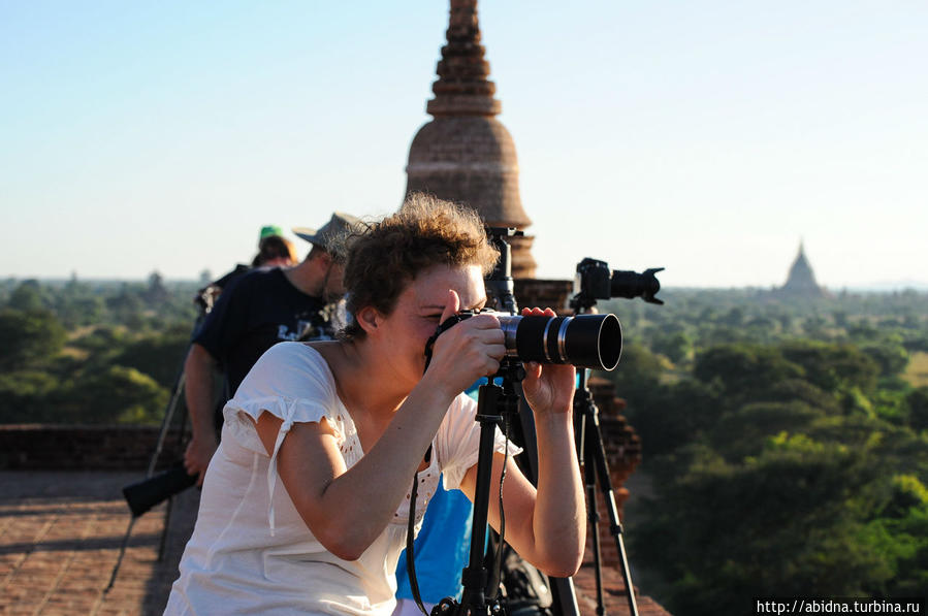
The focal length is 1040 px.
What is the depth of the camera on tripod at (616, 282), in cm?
352.5
